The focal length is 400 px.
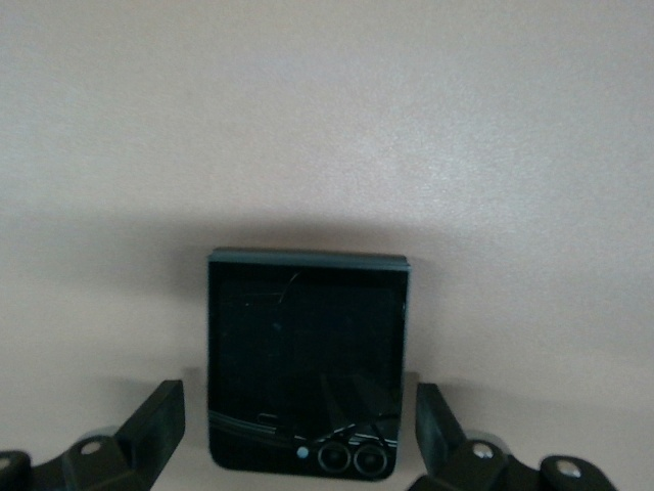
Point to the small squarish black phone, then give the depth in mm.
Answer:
(307,360), 139 mm

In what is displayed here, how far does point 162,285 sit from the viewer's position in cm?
15.8

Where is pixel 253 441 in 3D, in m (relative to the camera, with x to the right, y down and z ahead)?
(-0.027, 0.070, 0.143)

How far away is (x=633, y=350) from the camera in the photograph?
149mm

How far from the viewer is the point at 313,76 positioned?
14.8cm

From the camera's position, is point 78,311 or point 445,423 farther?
point 78,311

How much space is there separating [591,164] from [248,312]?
0.136m

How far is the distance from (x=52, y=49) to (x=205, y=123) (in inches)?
2.65

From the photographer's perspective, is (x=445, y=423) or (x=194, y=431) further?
(x=194, y=431)

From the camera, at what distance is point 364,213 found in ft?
0.497

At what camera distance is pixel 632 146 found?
0.144 m

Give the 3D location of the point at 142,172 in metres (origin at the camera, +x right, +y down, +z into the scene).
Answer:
(-0.074, -0.029, 0.155)

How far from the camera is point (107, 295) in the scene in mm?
160

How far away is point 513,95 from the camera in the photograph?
0.475 ft

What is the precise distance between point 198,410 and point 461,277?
11.9 cm

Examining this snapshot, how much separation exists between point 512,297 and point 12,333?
0.204 meters

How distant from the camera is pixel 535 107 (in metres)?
0.145

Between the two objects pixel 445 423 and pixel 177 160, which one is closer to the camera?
pixel 445 423
